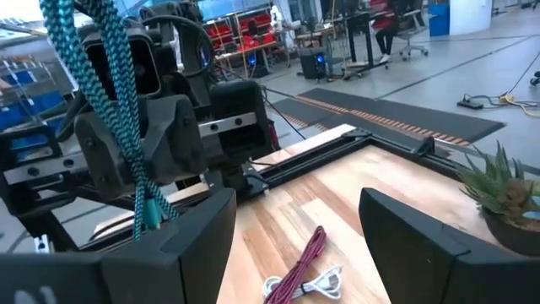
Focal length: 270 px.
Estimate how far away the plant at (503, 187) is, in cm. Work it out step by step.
Actual span ~ 6.8 cm
Edge pixels: (486, 208), (523, 166)
Apparent span = sqrt((523 - 486)**2 + (208 - 166)**2) = 56 px
Distance = focal length * actual span / apparent span = 270 * 6.8 / 56 = 32.8 cm
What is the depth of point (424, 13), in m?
5.606
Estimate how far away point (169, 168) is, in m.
0.151
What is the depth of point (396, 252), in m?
0.081
